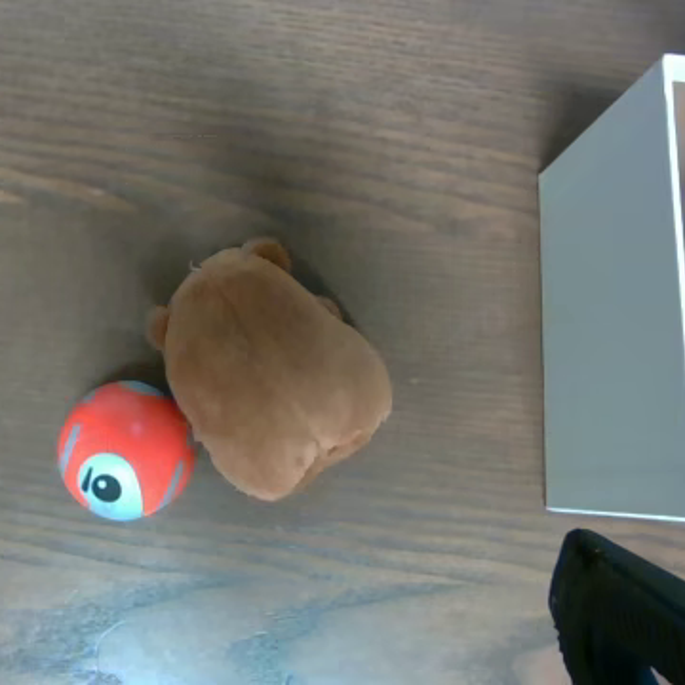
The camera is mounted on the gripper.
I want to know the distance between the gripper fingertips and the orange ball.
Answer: 158 mm.
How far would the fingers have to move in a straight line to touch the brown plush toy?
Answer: 134 mm.
